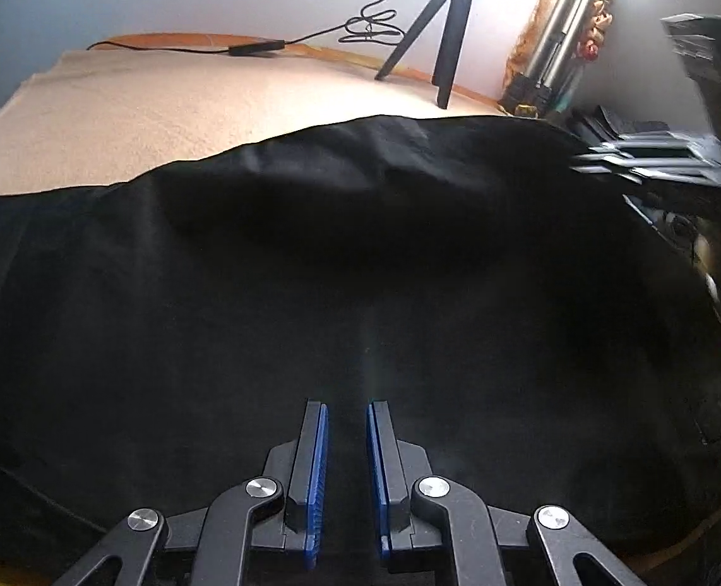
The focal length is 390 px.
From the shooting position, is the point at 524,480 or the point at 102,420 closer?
the point at 102,420

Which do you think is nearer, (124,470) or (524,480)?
(124,470)

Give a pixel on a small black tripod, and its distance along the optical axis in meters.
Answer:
[449,40], 0.380 meters

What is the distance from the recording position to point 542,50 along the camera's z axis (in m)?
0.44

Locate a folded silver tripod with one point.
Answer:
(562, 38)

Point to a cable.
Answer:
(253, 45)

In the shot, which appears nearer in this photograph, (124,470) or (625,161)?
(124,470)

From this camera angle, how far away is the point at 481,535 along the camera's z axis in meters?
0.06

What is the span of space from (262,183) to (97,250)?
3.20 inches

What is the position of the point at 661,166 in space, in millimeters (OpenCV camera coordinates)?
(154, -67, 147)

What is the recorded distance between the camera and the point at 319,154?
0.17 metres

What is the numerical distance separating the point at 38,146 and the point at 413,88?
424 mm

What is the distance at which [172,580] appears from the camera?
53 millimetres

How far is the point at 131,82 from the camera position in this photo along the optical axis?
0.975 feet

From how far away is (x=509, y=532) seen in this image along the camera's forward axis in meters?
0.06

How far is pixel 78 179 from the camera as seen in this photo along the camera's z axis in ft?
0.65

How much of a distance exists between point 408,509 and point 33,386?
145 mm

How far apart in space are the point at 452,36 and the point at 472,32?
13.4 centimetres

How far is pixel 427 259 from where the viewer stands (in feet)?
0.56

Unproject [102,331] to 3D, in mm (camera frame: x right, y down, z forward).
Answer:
(-104, 14, 131)
